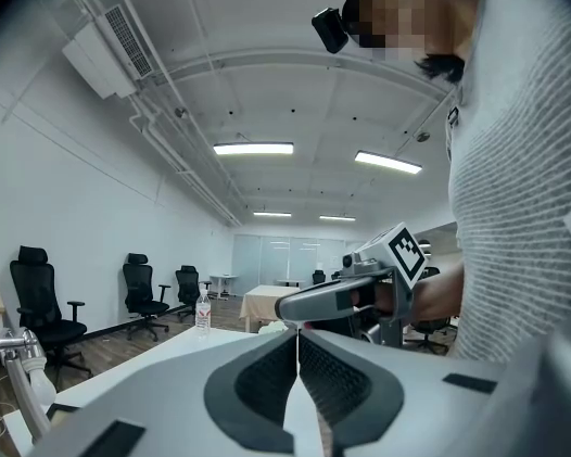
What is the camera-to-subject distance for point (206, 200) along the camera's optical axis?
4204 mm

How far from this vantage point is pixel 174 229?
10.678 feet

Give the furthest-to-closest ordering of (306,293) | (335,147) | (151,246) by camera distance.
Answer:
(335,147) → (151,246) → (306,293)

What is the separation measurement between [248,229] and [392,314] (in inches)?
249.19

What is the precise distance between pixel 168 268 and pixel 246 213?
3.807 meters

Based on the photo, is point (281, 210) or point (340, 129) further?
point (281, 210)

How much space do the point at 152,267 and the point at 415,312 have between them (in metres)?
3.609

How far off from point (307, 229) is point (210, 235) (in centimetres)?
346.4

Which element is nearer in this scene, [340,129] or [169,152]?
[169,152]

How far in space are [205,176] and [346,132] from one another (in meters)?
3.542

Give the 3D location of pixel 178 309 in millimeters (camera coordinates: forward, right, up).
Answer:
(3124, -2485, -1803)

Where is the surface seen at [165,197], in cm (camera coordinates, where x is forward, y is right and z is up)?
(296.1, -243.8, 68.8)

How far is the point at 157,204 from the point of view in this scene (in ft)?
8.999

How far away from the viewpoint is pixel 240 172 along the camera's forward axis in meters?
4.618

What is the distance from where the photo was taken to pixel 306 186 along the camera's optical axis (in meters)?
5.329

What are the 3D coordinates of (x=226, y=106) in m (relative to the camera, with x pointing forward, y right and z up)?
(2.469, -1.026, 2.119)

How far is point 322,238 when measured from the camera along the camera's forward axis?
6.128 metres

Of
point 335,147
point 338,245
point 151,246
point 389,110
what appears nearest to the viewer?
point 389,110

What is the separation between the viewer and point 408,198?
4.456 meters

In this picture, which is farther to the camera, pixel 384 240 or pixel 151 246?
pixel 151 246

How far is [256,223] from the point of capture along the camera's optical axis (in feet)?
20.746

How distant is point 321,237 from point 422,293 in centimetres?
606.4

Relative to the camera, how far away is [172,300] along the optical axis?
9.757 ft
